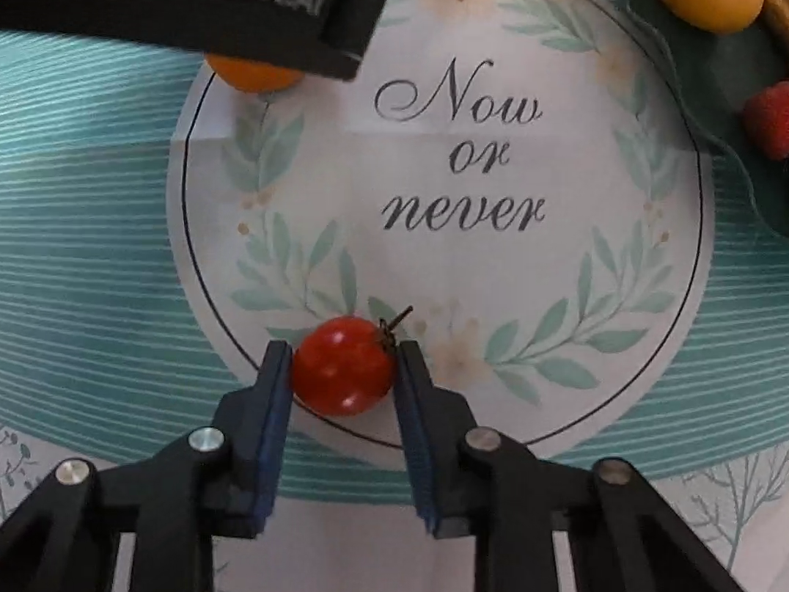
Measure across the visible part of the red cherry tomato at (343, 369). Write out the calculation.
True span ≈ 2.8 cm
Edges: (343, 315), (343, 417)
Span in the image = 417 - 315 = 102 px
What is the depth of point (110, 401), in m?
0.14
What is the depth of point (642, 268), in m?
0.13
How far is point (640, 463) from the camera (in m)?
0.11
